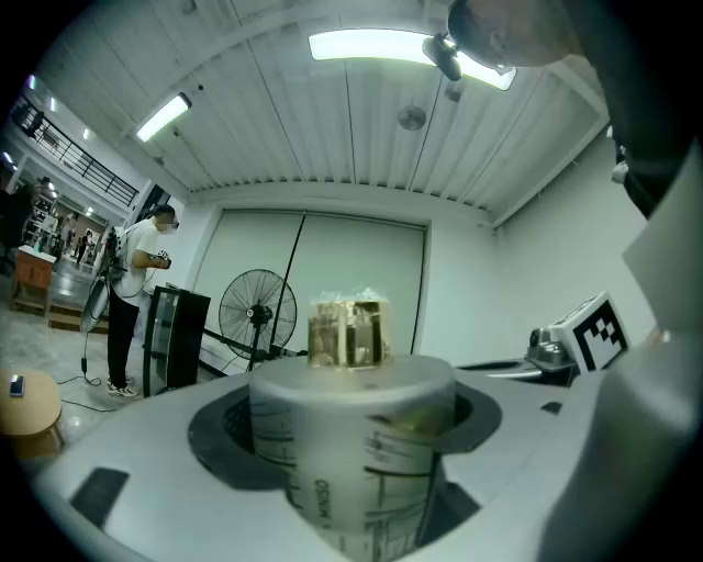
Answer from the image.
Prompt: Distance of the surface at [466, 205] from the lens, in m? Return JSON.
Response: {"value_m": 1.94}

Prompt: Distance of the surface at [372, 279] from the lens, in m? Return JSON.
Response: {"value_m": 2.08}

Prompt: Distance of the surface at [441, 144] from the lens, in m? Return JSON.
Response: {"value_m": 1.26}

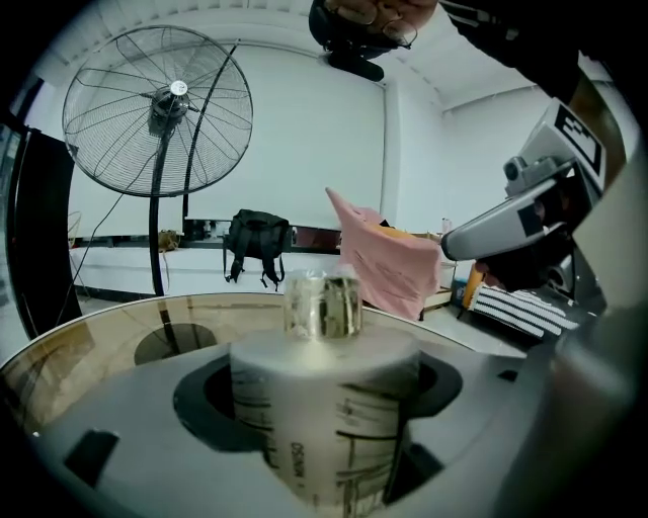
Prompt: Distance of the black backpack near [255, 238] from the lens, in m? Return JSON.
Response: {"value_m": 0.93}

Prompt: Distance of the surface at [373, 238] from the lens, in m? Return JSON.
Response: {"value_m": 0.71}

Prompt: Distance of the surface at [390, 143] from the lens, in m? Return JSON.
Response: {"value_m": 1.33}

